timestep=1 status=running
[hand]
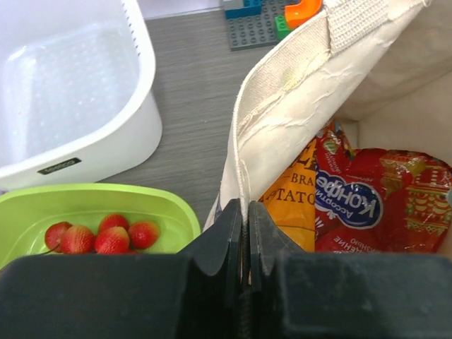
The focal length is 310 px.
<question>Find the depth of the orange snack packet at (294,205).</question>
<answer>330 millimetres or so.</answer>
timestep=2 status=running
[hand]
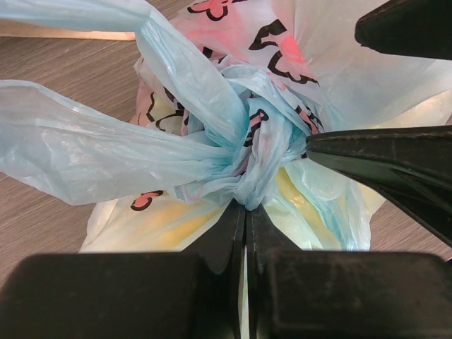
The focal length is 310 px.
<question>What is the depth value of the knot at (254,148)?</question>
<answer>Somewhere near 118 millimetres.</answer>
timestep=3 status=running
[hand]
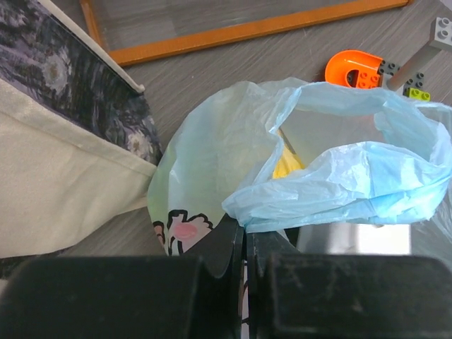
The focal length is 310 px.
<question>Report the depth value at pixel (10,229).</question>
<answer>Around 191 millimetres.</answer>
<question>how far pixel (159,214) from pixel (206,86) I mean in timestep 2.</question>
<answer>Best guess: 100 millimetres.</answer>
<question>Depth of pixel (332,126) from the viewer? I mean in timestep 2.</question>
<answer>Pixel (332,126) sits about 141 millimetres away.</answer>
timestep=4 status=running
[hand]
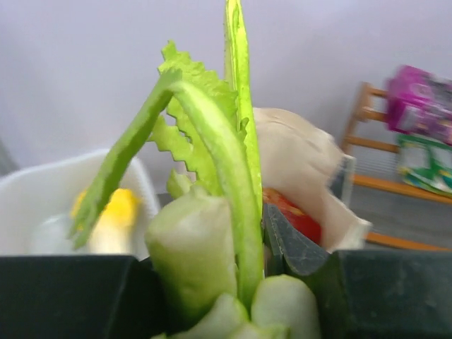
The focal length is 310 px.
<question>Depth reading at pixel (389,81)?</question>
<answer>Roughly 555 millimetres from the viewpoint.</answer>
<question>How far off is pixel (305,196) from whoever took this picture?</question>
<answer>I'd say 593 millimetres.</answer>
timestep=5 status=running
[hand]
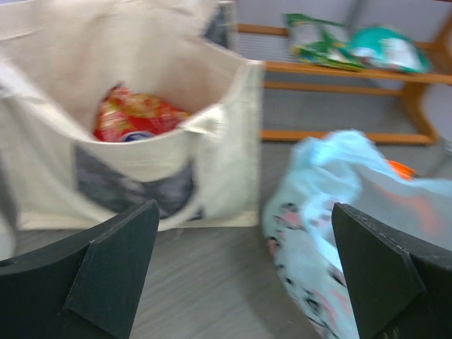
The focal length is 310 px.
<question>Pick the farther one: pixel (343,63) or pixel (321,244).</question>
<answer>It's pixel (343,63).</answer>
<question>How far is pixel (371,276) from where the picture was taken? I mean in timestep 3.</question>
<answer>That's 32 millimetres.</answer>
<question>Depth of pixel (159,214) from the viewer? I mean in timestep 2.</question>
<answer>I'd say 183 millimetres.</answer>
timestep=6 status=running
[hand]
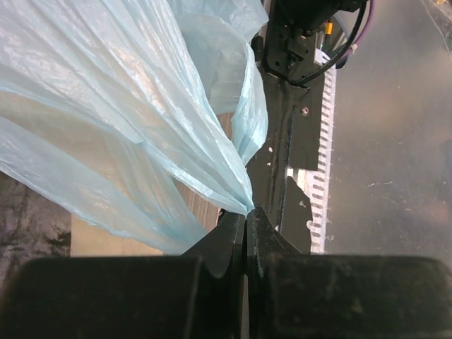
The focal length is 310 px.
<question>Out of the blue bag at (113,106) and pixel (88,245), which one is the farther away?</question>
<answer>My answer is pixel (88,245).</answer>
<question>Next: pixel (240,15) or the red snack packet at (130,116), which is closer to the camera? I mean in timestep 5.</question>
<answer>The red snack packet at (130,116) is the nearer one.</answer>
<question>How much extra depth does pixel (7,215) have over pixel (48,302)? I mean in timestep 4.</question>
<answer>Pixel (7,215) is 575 millimetres farther back.</answer>
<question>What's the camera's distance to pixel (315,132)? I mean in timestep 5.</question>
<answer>Its depth is about 668 millimetres.</answer>
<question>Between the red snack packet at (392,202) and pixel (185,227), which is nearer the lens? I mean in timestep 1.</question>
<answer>Pretty sure it's the red snack packet at (392,202).</answer>
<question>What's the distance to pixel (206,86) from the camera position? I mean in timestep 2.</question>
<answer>Maybe 106 millimetres.</answer>
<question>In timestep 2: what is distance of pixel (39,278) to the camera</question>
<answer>I'd estimate 34 millimetres.</answer>
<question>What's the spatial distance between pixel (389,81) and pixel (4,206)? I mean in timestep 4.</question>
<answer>Roughly 765 millimetres.</answer>
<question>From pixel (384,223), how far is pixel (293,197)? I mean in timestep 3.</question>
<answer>approx 30 millimetres</answer>
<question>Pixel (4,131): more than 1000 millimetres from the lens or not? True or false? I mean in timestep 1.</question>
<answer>False.</answer>
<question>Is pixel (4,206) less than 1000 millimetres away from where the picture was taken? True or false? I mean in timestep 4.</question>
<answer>True.</answer>
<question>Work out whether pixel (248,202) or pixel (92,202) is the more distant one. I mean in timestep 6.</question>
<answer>My answer is pixel (92,202).</answer>
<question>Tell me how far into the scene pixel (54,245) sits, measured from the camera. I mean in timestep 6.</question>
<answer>I'd say 229 millimetres.</answer>
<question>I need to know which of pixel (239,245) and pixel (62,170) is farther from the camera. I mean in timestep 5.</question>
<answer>Pixel (239,245), it's more distant.</answer>
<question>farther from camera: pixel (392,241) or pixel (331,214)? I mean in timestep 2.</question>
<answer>Pixel (392,241) is deeper.</answer>
